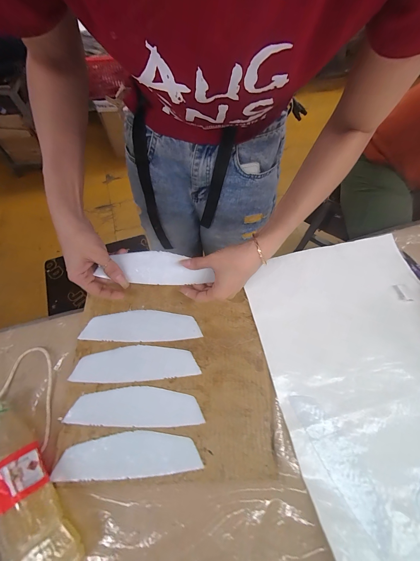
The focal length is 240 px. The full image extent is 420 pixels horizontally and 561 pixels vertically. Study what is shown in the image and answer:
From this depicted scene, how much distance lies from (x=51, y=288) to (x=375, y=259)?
0.770 m

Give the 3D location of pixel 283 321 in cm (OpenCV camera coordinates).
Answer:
(12.0, 6.7, 39.2)

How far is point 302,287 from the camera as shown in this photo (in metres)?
0.424

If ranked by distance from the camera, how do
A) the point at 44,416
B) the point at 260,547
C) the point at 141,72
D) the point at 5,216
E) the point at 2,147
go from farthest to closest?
1. the point at 5,216
2. the point at 2,147
3. the point at 44,416
4. the point at 260,547
5. the point at 141,72

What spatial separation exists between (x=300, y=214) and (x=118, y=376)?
0.346m

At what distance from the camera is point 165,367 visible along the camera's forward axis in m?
0.358

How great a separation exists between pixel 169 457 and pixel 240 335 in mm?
187

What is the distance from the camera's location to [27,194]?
153.4cm

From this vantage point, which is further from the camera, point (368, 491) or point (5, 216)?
point (5, 216)

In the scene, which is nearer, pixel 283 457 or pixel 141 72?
pixel 141 72

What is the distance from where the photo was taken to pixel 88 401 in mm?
333

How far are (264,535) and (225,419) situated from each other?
0.410 feet

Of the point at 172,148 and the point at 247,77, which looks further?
the point at 172,148

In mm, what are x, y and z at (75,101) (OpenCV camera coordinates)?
(-183, -243, 327)

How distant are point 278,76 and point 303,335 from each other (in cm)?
33.0

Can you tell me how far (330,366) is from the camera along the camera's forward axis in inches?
14.27

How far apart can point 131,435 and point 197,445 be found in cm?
9.0

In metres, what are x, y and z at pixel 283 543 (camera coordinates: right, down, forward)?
(0.085, 0.305, 0.279)

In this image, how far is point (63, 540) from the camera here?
26.4 cm

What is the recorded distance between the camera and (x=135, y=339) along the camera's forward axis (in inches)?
14.65

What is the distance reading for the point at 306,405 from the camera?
0.345 meters

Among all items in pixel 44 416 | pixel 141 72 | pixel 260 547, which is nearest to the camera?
pixel 141 72

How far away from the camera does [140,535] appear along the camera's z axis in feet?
0.939
